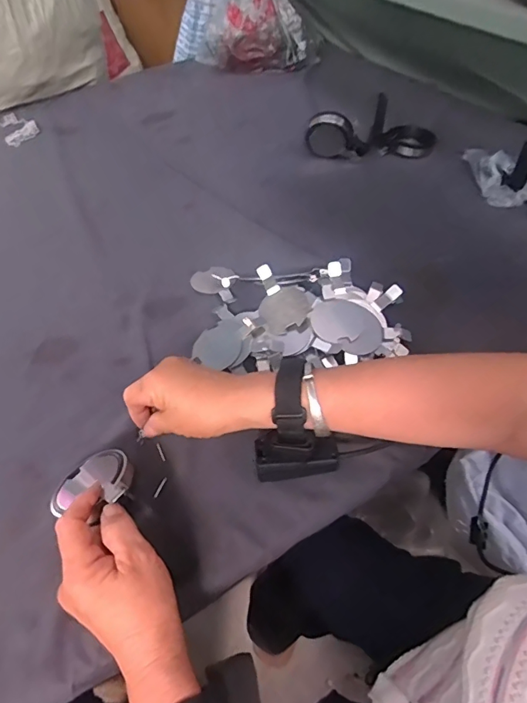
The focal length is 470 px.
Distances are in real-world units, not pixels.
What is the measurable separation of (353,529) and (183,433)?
23.9cm

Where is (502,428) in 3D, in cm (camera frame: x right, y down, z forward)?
(16.3, 5.3, 32.0)

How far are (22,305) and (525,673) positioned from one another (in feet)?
1.943

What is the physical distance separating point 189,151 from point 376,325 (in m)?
0.534

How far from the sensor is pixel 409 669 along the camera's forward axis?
0.332 m

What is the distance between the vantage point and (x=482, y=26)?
0.688m

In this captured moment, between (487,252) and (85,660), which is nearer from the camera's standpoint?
(85,660)

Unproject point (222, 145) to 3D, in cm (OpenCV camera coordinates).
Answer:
(-7.4, -36.7, 85.4)

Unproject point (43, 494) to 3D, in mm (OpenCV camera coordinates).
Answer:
(-198, 129, 407)

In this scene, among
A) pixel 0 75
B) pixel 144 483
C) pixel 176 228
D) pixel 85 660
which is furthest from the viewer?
pixel 0 75

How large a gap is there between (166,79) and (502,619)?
1071 mm

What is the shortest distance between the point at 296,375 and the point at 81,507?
0.625 feet

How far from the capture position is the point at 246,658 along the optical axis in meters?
0.328

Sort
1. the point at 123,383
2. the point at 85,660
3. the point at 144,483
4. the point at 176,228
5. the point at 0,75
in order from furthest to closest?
1. the point at 0,75
2. the point at 176,228
3. the point at 123,383
4. the point at 144,483
5. the point at 85,660

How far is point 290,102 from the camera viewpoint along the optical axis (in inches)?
34.89

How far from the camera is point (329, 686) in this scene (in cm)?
69.0

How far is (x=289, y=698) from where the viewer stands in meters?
0.677

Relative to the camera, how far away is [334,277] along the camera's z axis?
0.525 meters

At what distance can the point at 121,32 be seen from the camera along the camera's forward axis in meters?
1.819

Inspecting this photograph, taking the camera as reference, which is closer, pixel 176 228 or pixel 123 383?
pixel 123 383

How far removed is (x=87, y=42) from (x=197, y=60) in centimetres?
22.1

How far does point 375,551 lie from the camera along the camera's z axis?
49.5 centimetres

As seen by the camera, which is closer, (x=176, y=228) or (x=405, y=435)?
(x=405, y=435)
